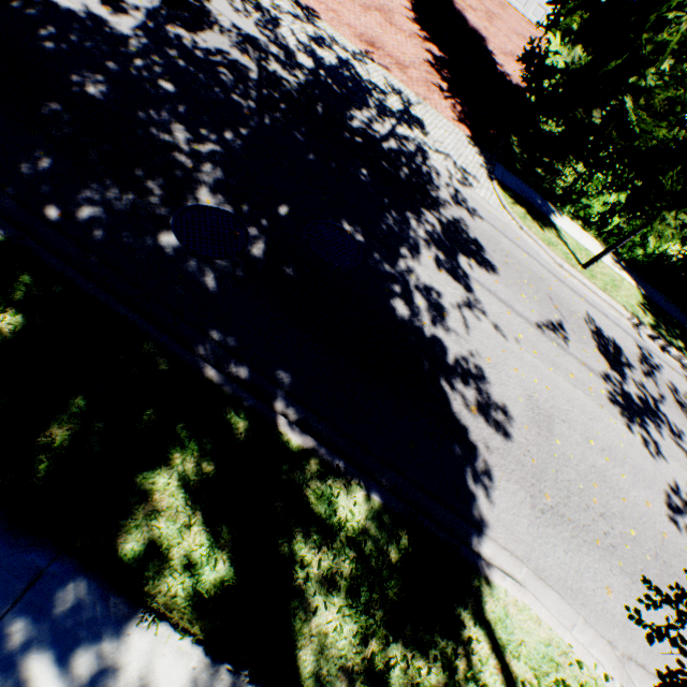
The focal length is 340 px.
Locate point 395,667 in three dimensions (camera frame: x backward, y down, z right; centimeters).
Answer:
(-351, 331, 53)

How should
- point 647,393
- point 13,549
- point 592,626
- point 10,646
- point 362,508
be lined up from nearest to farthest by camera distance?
1. point 10,646
2. point 13,549
3. point 362,508
4. point 592,626
5. point 647,393

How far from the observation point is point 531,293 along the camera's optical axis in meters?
8.59

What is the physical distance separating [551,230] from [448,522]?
32.9ft

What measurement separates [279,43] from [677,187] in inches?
412

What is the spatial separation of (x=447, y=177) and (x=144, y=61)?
7.49m

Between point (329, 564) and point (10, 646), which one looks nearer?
point (10, 646)

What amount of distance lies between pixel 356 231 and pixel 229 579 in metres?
5.92

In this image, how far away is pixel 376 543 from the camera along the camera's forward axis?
13.2 ft

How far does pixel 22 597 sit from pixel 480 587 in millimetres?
4646

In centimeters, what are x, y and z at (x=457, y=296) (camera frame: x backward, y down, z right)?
(-721, -98, 240)

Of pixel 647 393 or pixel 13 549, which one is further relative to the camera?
pixel 647 393

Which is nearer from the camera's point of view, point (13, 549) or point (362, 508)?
point (13, 549)

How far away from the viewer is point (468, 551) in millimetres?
4457

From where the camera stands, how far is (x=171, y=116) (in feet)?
20.5

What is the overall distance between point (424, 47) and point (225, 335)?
617 inches

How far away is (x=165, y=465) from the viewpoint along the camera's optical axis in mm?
3533

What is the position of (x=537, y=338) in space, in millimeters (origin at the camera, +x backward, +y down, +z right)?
(-7711, -108, 4349)

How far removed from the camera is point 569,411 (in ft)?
22.7

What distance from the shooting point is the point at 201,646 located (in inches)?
118

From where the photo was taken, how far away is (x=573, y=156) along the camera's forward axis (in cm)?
1238

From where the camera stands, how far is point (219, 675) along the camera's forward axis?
9.71 feet

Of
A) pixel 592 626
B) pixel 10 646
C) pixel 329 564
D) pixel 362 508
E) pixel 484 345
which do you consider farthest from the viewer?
pixel 484 345
